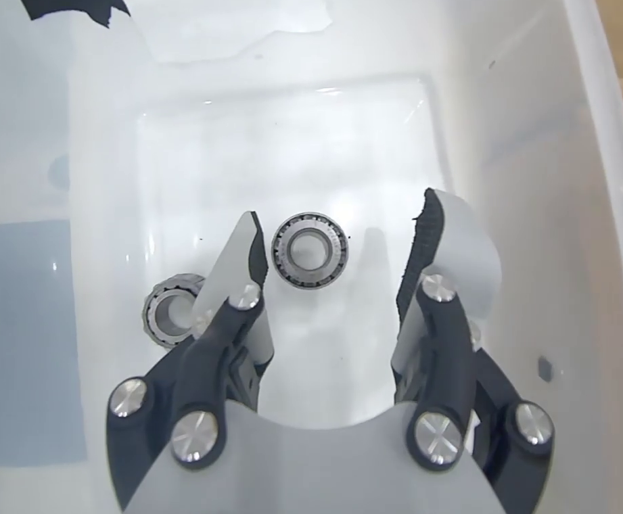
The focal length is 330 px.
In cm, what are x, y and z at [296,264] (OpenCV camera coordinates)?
(-0.9, 0.4, 17.1)

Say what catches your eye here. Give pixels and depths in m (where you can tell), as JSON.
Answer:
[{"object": "steel bearing", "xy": [311, 251], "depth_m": 0.172}, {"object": "clear plastic bin", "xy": [586, 154]}, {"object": "paper label", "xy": [225, 1], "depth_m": 0.106}]

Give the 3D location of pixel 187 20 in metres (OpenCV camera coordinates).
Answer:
(-0.049, -0.091, 0.115)

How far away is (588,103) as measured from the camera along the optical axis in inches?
3.48

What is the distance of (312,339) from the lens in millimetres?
177

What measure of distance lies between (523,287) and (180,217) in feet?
0.578

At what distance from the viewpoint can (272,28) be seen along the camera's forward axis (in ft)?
0.410

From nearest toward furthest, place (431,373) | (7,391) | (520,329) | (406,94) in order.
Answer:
(431,373), (520,329), (406,94), (7,391)

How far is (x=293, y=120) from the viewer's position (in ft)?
0.577

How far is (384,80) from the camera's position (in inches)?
6.76

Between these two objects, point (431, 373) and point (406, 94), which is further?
point (406, 94)

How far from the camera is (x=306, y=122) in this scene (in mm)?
175

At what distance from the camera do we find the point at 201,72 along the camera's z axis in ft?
0.515

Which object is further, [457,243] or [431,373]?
[457,243]

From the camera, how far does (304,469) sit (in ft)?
0.193

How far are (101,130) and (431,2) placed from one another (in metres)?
0.184

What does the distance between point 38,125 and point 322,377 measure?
49.3cm
